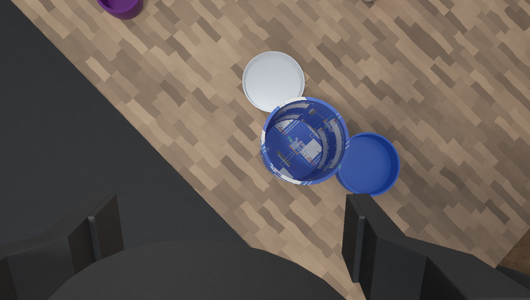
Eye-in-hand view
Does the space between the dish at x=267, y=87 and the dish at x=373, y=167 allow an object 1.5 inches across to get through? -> Yes.
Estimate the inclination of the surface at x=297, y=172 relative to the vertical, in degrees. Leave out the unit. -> 90
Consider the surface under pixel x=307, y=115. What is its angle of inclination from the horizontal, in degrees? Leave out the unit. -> 88
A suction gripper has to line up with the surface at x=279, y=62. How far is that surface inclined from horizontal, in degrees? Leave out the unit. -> 0
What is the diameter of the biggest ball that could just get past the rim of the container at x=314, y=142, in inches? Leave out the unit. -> 3.4
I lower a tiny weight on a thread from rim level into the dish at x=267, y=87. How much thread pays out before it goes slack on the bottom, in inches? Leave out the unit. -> 0.4
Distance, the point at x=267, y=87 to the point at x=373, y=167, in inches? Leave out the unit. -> 7.0
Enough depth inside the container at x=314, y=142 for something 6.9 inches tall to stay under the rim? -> No.
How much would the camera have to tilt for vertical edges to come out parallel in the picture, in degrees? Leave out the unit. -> 84
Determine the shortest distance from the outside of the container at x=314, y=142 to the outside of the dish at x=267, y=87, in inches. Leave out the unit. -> 0.3
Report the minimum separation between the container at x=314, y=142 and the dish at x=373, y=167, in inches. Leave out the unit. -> 0.5
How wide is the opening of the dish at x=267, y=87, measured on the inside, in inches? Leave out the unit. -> 3.1
